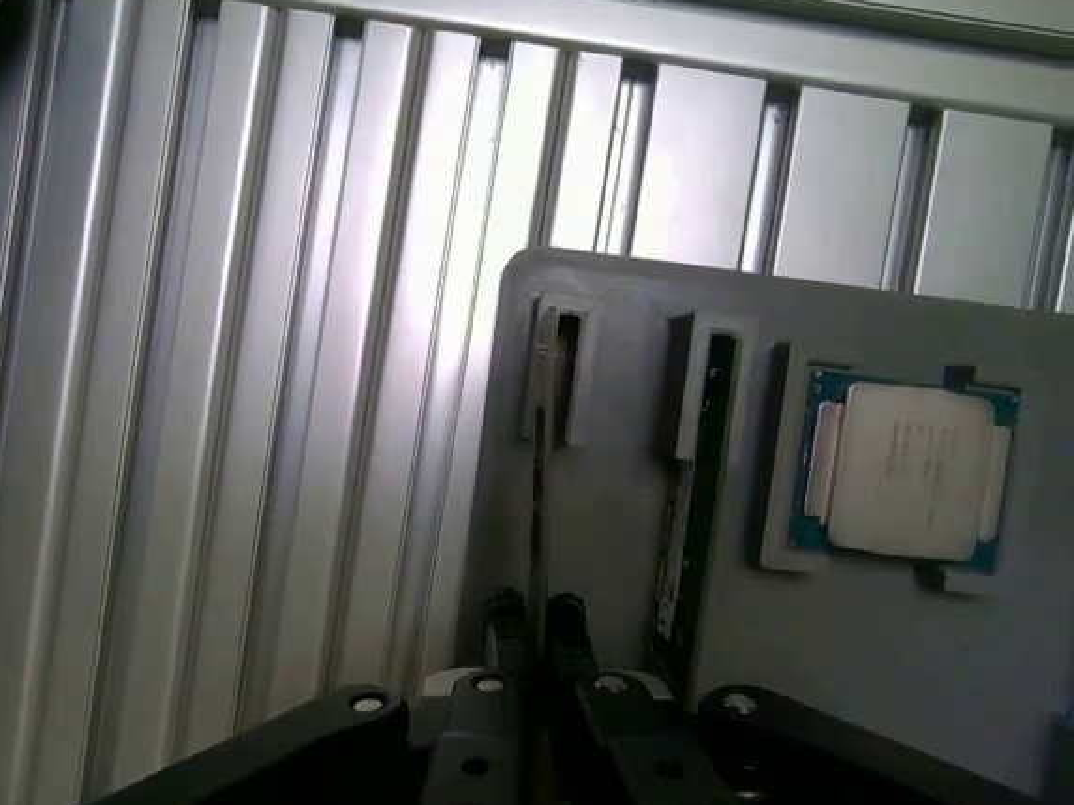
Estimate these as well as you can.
Quick check: width of the square processor in mm?
51 mm
